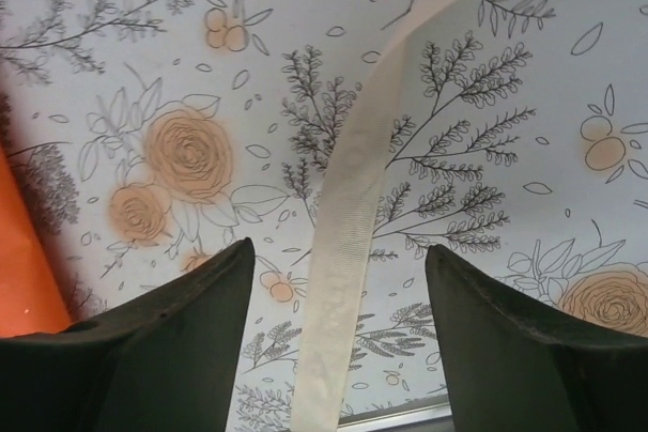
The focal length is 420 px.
Measure the sideways offset of the orange paper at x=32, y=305 from the jaws. Measure in inches. Digits only. Use signs: + is left. +5.5
The cream fabric ribbon: still ahead of the fingertips after they advance 0.5 inches in the direction they face? yes
What's the lateral misalignment of the cream fabric ribbon relative to the jaws (inches)? Digits only. Count left as positive. -0.2
